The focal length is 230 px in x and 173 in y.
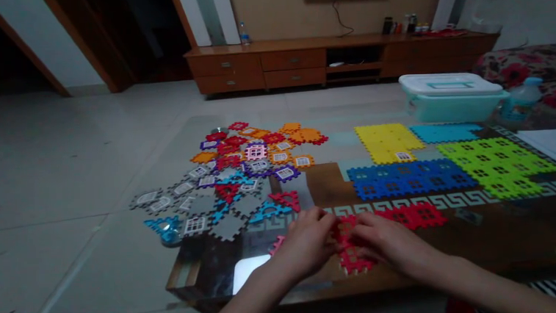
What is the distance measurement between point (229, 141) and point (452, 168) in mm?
551

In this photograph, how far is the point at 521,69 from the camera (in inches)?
34.24

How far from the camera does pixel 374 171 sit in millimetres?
507

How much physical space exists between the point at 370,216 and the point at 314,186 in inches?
22.06

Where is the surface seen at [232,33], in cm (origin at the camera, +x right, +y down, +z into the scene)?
(-38.1, -131.8, 172.4)

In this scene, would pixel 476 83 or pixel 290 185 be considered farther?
pixel 290 185

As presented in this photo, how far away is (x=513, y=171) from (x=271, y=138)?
0.571m

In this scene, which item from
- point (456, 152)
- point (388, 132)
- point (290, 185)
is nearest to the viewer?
point (456, 152)

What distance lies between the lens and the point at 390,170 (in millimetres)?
502

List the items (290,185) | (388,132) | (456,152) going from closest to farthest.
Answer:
(456,152), (388,132), (290,185)

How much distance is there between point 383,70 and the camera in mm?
1755

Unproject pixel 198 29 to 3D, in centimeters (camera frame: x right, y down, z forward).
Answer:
(-63.6, -132.1, 169.5)

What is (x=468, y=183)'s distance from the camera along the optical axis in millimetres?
450

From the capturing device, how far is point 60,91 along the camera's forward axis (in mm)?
2455

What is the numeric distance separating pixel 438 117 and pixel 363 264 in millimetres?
537

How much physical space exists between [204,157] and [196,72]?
1.420m

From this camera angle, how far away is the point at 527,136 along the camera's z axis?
0.547 meters

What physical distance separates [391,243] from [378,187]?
182 millimetres

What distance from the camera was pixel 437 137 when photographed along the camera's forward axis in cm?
57.4

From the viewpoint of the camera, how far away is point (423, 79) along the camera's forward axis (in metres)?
0.639

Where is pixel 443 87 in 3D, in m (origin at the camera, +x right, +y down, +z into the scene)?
(0.478, -0.256, 0.581)

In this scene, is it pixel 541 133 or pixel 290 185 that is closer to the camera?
pixel 541 133
